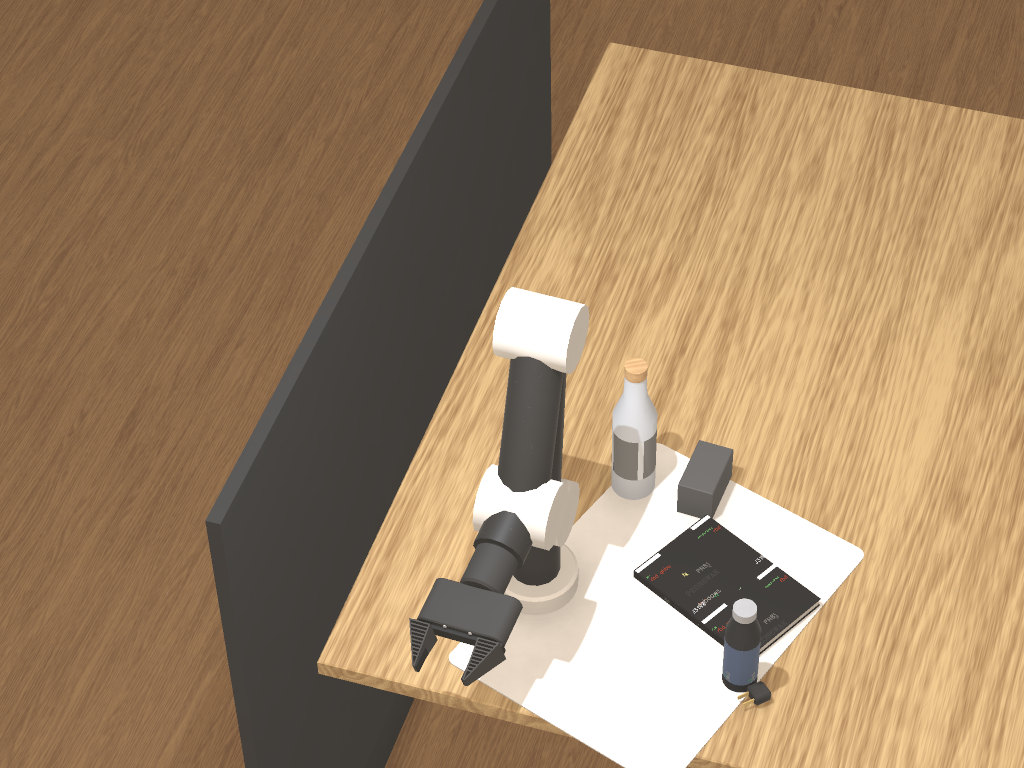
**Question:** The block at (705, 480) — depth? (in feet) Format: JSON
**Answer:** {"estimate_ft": 11.1}

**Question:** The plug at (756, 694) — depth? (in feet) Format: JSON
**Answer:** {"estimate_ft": 10.4}

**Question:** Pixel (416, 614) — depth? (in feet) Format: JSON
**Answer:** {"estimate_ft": 10.9}

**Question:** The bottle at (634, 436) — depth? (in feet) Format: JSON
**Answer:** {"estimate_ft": 11.0}

